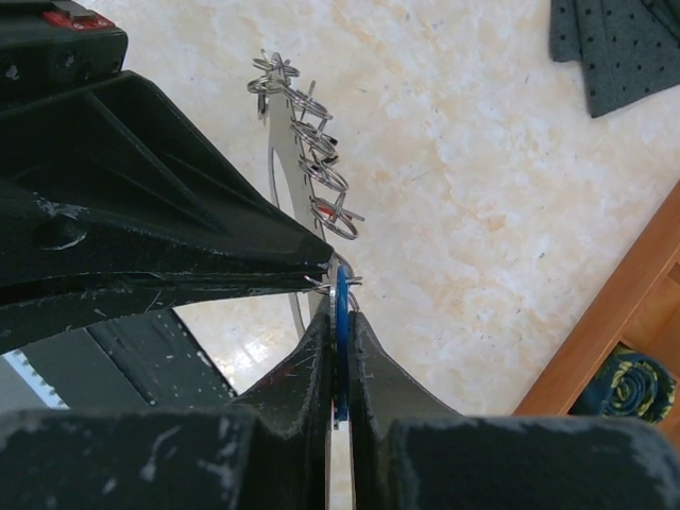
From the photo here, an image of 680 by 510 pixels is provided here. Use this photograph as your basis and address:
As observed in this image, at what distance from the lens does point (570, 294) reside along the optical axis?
43.3cm

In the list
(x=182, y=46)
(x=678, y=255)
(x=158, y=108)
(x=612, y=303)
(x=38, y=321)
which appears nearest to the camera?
(x=38, y=321)

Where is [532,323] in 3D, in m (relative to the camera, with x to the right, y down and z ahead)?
(0.186, 0.066, 0.434)

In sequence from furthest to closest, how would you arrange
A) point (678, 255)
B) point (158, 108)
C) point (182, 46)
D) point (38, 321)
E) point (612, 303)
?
point (612, 303) → point (678, 255) → point (182, 46) → point (158, 108) → point (38, 321)

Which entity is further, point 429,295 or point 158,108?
point 429,295

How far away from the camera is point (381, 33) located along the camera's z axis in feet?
1.21

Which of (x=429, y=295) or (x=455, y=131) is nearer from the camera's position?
(x=455, y=131)

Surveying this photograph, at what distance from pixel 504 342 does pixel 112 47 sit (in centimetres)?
40.5

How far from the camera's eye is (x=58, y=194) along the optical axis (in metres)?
0.11

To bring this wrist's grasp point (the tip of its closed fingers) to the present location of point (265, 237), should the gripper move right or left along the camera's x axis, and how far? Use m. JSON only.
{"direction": "left", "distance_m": 0.023}

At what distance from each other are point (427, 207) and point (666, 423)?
35.3cm

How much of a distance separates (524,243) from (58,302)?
1.287 ft

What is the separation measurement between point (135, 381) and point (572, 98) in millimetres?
452

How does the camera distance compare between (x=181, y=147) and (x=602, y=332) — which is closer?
(x=181, y=147)

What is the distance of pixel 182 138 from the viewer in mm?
136

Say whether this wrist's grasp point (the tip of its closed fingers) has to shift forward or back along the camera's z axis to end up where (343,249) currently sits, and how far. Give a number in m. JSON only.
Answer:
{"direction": "forward", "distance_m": 0.249}

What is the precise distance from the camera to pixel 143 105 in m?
0.13

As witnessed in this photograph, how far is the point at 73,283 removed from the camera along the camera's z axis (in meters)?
0.10

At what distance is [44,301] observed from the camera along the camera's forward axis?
0.10 meters

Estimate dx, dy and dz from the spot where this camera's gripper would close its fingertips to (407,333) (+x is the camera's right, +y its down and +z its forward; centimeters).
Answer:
(6.1, 5.0, 27.1)

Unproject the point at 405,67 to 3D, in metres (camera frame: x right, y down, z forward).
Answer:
(0.054, -0.154, 0.375)

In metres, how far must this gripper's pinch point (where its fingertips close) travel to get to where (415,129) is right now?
0.28

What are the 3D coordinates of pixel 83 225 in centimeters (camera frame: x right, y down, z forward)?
(-5.0, -0.6, 9.0)

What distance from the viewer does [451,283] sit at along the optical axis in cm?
41.6

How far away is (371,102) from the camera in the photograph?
378 mm

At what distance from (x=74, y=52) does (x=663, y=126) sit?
1.568 ft
